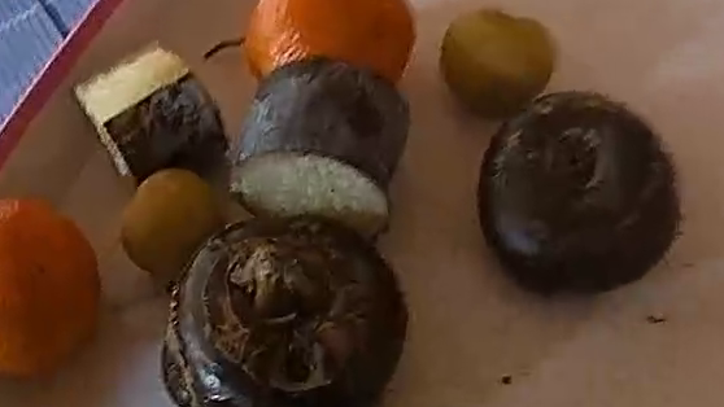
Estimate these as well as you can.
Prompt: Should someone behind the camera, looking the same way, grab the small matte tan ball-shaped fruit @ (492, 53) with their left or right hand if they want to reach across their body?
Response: left

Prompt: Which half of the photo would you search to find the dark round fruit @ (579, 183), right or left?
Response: right

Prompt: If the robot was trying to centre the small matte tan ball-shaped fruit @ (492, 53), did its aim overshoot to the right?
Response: no

